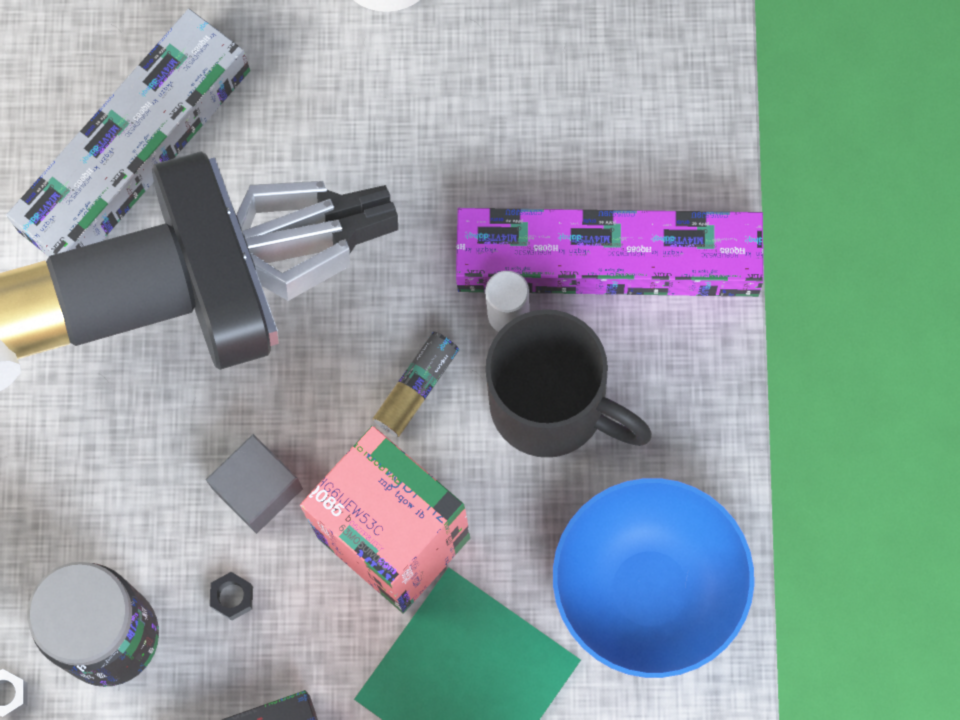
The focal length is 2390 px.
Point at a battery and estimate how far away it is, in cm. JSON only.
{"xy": [416, 384], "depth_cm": 153.9}
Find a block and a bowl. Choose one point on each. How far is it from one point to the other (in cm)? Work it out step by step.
Block: at (254, 483), depth ~ 150.9 cm
Bowl: at (653, 578), depth ~ 152.0 cm
Gap in the image plane ~ 26.0 cm
Depth gap = 152.0 - 150.9 = 1.1 cm
Total distance = sqrt(gap in the image plane**2 + depth gap**2) = sqrt(26.0**2 + 1.1**2) = 26.0 cm
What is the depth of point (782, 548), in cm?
244.6
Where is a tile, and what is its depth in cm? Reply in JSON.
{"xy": [467, 662], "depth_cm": 151.1}
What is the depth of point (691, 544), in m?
1.520
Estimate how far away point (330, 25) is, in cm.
162.5
